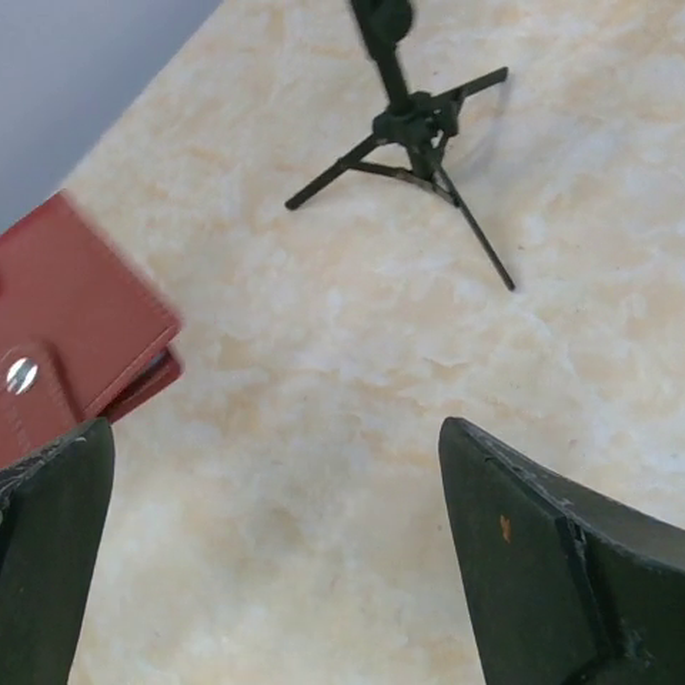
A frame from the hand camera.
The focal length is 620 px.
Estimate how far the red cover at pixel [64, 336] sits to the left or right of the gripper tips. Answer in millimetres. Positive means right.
-73

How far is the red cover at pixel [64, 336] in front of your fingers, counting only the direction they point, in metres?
0.056

